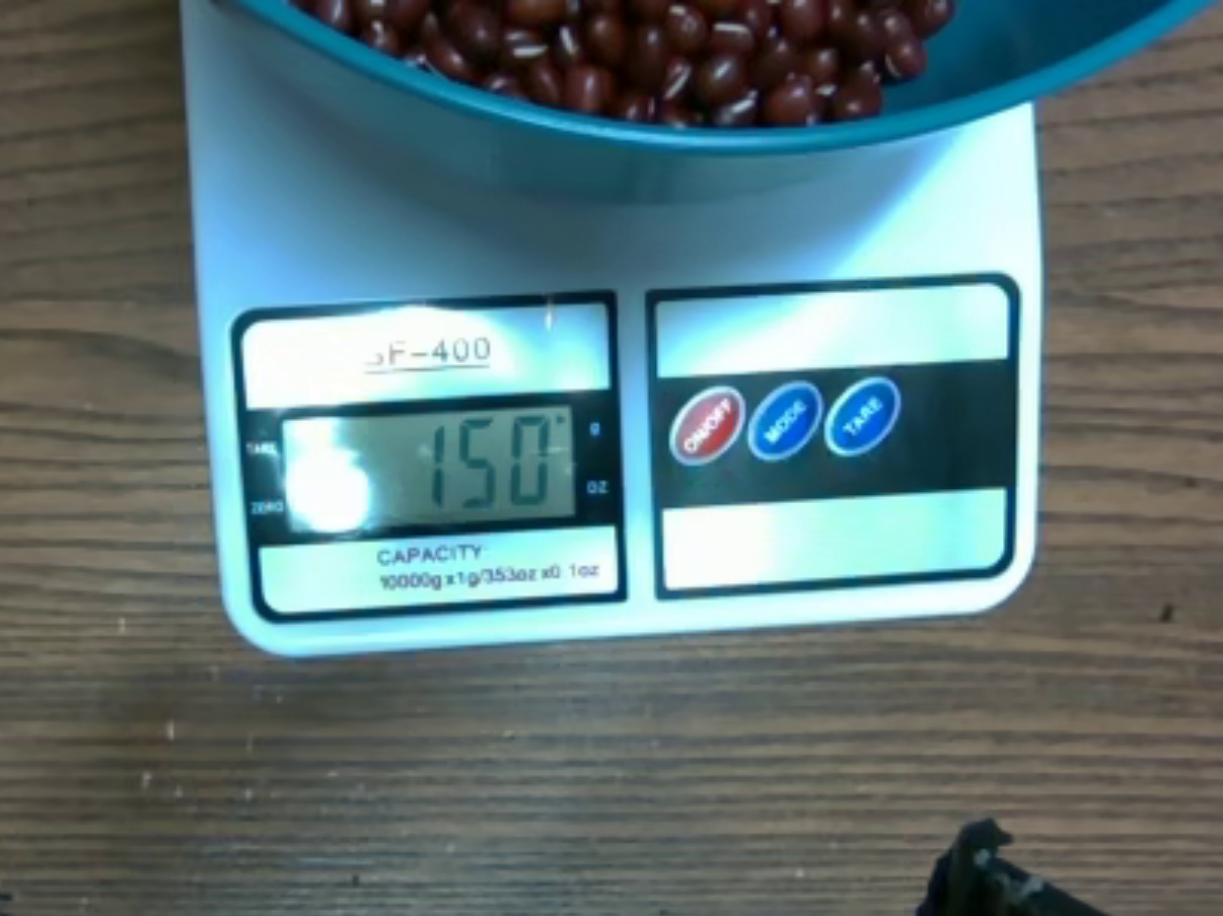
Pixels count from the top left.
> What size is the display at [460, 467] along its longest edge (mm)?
Approximately 51mm.
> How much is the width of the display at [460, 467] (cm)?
Approximately 2.0cm.
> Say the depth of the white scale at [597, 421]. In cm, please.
Approximately 17.8cm.
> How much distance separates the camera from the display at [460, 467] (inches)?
Approximately 7.0in.
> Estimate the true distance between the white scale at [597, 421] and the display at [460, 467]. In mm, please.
Approximately 26mm.
